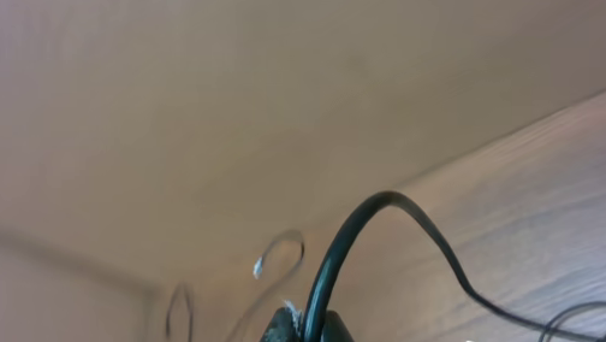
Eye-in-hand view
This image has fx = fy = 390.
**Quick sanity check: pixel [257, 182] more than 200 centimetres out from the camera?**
nope

